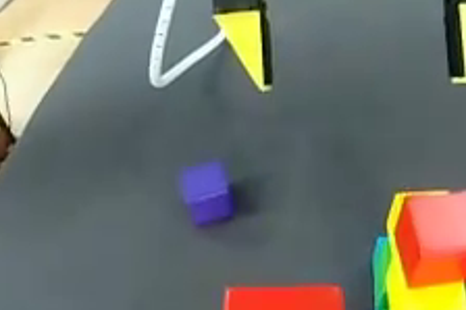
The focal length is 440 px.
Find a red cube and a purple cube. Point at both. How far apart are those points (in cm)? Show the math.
Red cube: at (442, 240), depth ~ 16.4 cm
Purple cube: at (206, 190), depth ~ 29.4 cm
Difference across the image ~ 11.9 cm
Depth difference = 29.4 - 16.4 = 13.0 cm
Distance = sqrt(difference across the image**2 + depth difference**2) = sqrt(11.9**2 + 13.0**2) = 17.6 cm
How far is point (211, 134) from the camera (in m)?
0.369
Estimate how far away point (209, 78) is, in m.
0.417
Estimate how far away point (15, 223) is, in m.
0.310
